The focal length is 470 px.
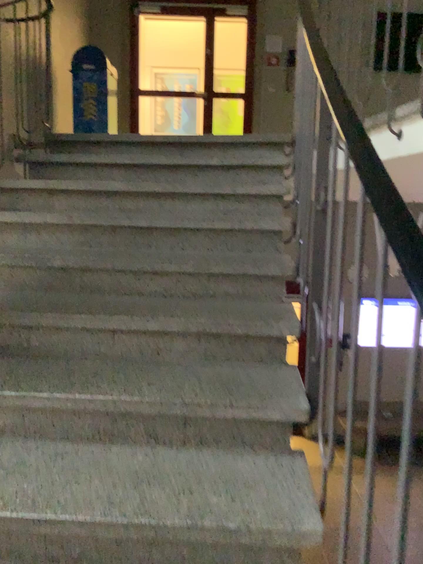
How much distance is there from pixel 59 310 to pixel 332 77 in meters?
1.30

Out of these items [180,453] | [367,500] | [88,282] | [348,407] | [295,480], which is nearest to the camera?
[367,500]

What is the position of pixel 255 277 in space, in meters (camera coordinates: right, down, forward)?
(0.19, 0.01, 1.94)

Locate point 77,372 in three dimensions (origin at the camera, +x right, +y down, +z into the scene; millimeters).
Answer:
(-442, 319, 1545)

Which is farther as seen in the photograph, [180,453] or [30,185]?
[30,185]

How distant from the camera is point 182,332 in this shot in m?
1.62

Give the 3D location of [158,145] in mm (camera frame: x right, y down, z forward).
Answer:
(-306, -768, 2752)

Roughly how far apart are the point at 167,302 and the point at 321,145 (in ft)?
2.74

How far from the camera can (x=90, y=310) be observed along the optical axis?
5.99 ft

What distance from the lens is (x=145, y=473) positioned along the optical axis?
4.07 feet

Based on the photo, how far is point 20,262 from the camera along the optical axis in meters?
2.07

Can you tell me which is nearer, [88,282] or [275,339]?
[275,339]

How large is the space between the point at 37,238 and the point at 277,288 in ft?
3.93

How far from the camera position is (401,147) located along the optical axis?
207 cm

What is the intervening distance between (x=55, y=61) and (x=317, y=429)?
131 inches

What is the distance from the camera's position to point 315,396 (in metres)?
1.37

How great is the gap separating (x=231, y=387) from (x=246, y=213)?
1.13 m

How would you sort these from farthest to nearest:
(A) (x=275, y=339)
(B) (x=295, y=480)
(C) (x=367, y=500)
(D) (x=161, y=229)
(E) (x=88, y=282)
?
1. (D) (x=161, y=229)
2. (E) (x=88, y=282)
3. (A) (x=275, y=339)
4. (B) (x=295, y=480)
5. (C) (x=367, y=500)

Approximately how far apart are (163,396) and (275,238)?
110 cm

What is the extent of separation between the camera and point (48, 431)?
1413 millimetres

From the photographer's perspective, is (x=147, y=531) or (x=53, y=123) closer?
(x=147, y=531)

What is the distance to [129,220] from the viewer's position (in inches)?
91.4

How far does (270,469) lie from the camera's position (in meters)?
1.29
